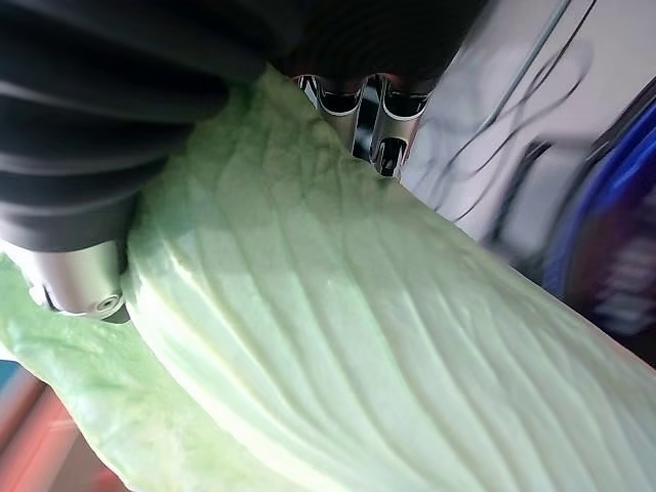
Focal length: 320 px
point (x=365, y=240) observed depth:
3 inches
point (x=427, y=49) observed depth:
3 inches
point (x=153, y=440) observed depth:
5 inches
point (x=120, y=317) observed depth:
4 inches
